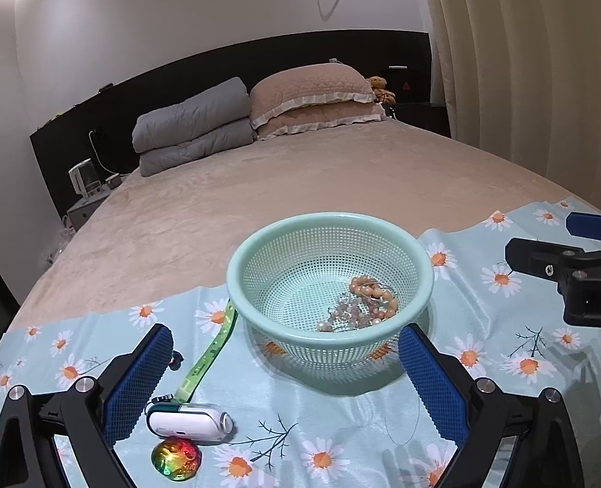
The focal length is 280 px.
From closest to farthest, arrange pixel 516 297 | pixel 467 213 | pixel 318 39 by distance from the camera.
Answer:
pixel 516 297
pixel 467 213
pixel 318 39

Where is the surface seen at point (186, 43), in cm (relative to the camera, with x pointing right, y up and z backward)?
(-69.1, 126.5, -131.3)

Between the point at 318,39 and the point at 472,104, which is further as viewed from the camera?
the point at 318,39

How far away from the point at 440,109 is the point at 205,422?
6.252 feet

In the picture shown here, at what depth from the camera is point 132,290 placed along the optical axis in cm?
41.3

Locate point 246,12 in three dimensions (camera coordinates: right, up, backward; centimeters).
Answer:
(-31.3, 146.3, -129.2)

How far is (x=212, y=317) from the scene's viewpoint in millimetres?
332

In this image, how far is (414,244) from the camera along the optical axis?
0.971 ft

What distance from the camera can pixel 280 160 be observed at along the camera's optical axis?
908 mm

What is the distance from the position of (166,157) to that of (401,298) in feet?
4.219

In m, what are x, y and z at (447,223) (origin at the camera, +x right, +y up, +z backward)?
(0.254, 0.036, -0.434)

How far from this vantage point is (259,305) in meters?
0.319

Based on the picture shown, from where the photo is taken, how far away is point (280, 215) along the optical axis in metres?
0.552

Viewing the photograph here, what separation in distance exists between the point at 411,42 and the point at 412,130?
1.058 metres

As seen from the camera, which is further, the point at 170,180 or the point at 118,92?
the point at 118,92

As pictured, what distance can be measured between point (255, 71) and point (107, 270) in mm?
1472

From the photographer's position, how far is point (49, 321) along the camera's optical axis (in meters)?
0.362

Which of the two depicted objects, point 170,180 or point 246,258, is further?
point 170,180

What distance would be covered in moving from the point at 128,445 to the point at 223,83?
153.1 cm

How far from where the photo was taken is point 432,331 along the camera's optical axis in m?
0.275

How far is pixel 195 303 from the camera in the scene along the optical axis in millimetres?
354

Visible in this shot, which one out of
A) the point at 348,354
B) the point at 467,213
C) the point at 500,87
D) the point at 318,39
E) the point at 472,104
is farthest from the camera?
the point at 318,39

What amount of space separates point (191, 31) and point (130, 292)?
1.711 m
